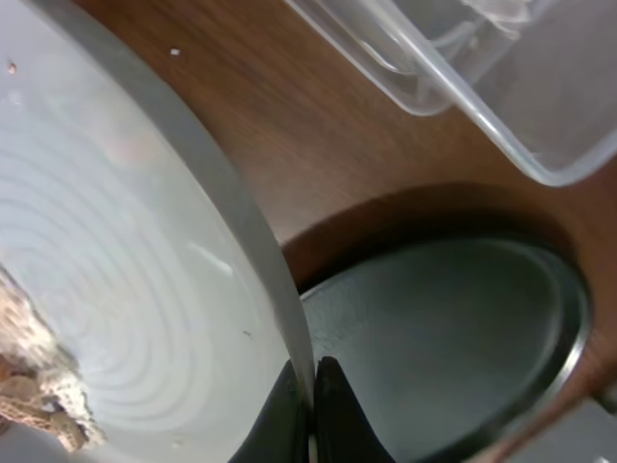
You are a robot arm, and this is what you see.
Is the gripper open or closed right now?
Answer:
The gripper looks closed, with its black fingertips together at the bottom edge.
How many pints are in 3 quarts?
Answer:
6 pints
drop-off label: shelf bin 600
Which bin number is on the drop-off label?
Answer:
Bin 600
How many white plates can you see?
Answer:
There is one white plate.
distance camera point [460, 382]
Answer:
Estimated at 16.0 inches.
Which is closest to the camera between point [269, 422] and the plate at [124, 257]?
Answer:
Going with point [269, 422].
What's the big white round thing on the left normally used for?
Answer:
It's a plate, normally used for serving or holding food.
